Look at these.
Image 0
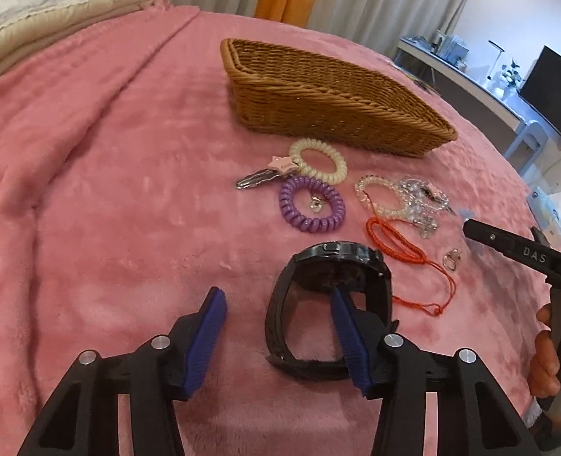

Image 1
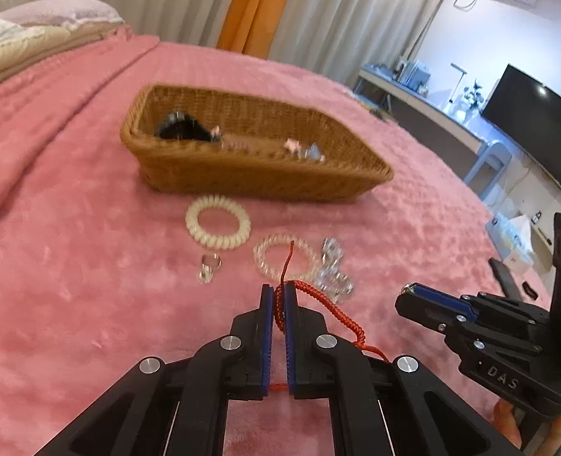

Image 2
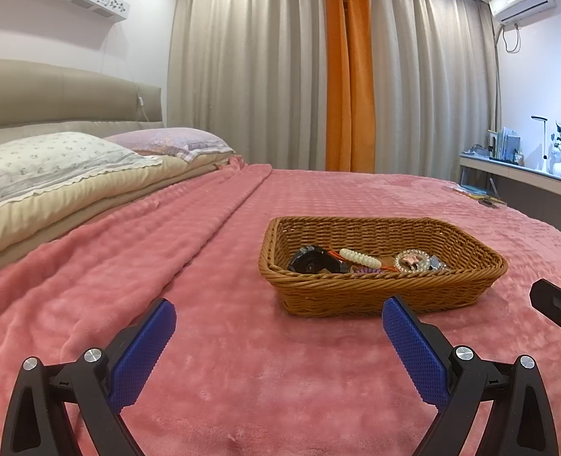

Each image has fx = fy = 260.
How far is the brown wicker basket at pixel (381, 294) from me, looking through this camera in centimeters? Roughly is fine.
22

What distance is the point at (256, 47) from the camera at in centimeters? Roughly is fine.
175

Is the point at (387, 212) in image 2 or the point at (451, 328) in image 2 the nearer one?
point at (451, 328) in image 2

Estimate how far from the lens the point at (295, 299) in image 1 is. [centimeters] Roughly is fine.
11

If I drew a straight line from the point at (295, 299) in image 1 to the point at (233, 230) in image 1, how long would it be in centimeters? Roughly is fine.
12

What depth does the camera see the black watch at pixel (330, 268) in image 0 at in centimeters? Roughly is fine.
12

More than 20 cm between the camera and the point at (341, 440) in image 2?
no

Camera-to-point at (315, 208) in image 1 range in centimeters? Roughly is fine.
28

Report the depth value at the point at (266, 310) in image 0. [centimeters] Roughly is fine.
13

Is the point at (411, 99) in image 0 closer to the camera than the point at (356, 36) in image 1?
yes

